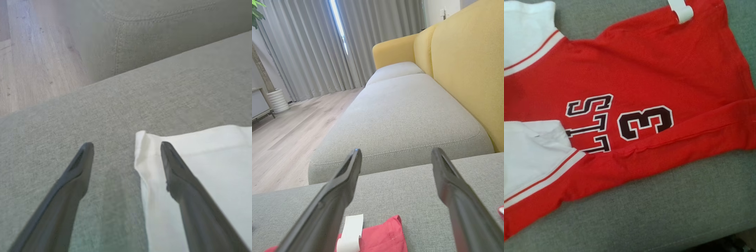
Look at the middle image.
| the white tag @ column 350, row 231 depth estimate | 0.21 meters. |
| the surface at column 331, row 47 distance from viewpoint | 3.38 meters. |
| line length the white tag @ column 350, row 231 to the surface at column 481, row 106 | 0.51 meters. |
